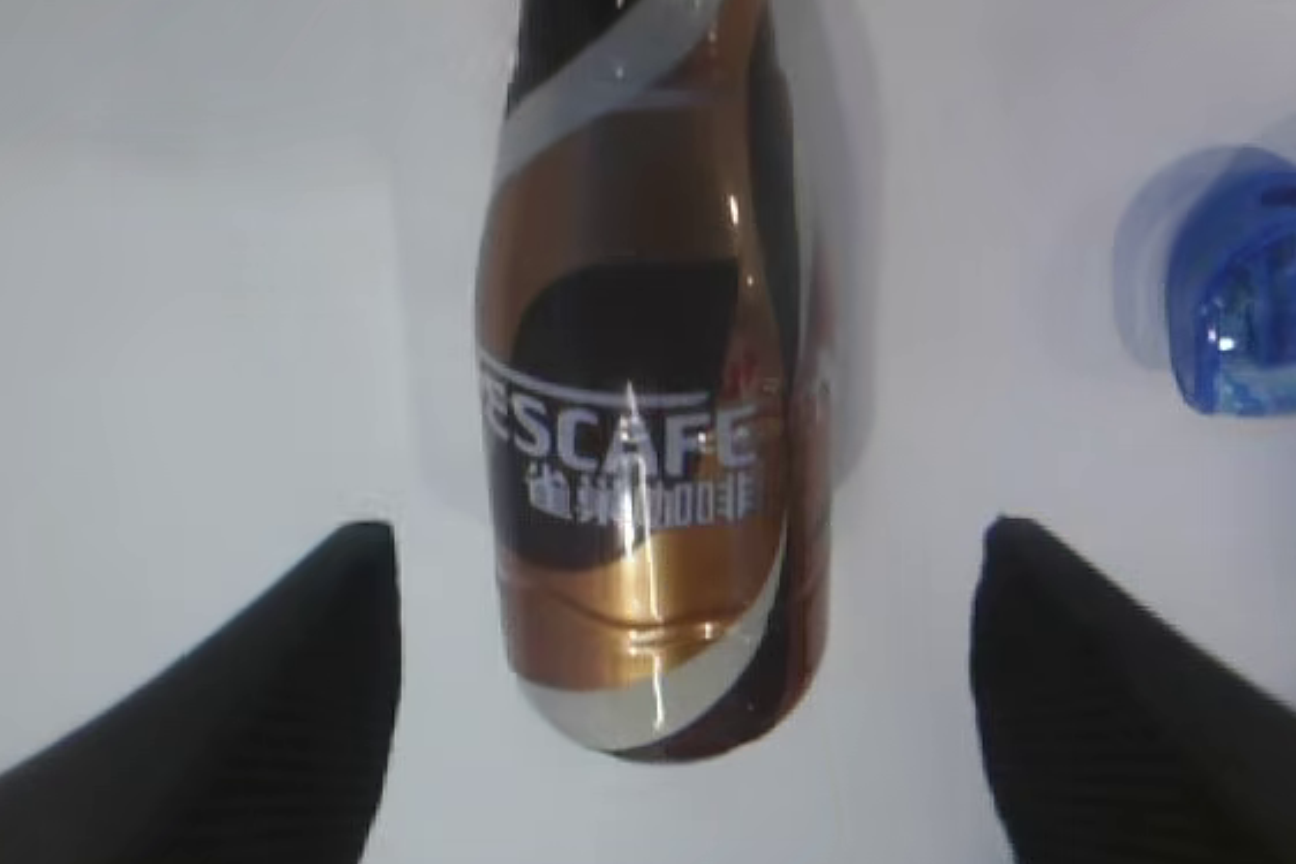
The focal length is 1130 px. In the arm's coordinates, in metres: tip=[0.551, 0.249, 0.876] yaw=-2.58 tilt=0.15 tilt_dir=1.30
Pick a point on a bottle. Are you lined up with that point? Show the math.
Bottle: at (651, 307)
Going straight down, the gripper lands at: (718, 397)
Error right in the picture ~ -0.010 m
Error up in the picture ~ 0.013 m
Picture right, in the arm's axes = (cos(yaw), sin(yaw)) = (cos(-2.58), sin(-2.58)) = (-0.846, -0.533)
Picture up, in the arm's axes = (-sin(yaw), cos(yaw)) = (0.533, -0.846)
Move = error right * picture right + error up * picture up = -0.010 * (-0.846, -0.533) + 0.013 * (0.533, -0.846) = (0.015, -0.006) m
Goal = tip + move = (0.551, 0.249) + (0.015, -0.006) = (0.566, 0.243) m
Distance to move = sqrt(0.015**2 + (-0.006)**2) = 0.016 m
Lined up (within 0.02 m)? 0.016 < 0.02, so yes
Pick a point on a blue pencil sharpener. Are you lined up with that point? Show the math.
Blue pencil sharpener: at (1287, 273)
Going straight down, the gripper lands at: (718, 397)
Error right in the picture ~ 0.088 m
Error up in the picture ~ 0.006 m
Picture right, in the arm's axes = (cos(yaw), sin(yaw)) = (cos(-2.58), sin(-2.58)) = (-0.846, -0.533)
Picture up, in the arm's axes = (-sin(yaw), cos(yaw)) = (0.533, -0.846)
Move = error right * picture right + error up * picture up = 0.088 * (-0.846, -0.533) + 0.006 * (0.533, -0.846) = (-0.071, -0.052) m
Goal = tip + move = (0.551, 0.249) + (-0.071, -0.052) = (0.480, 0.197) m
Distance to move = sqrt((-0.071)**2 + (-0.052)**2) = 0.088 m
Lined up (within 0.02 m)? 0.088 >= 0.02, so no
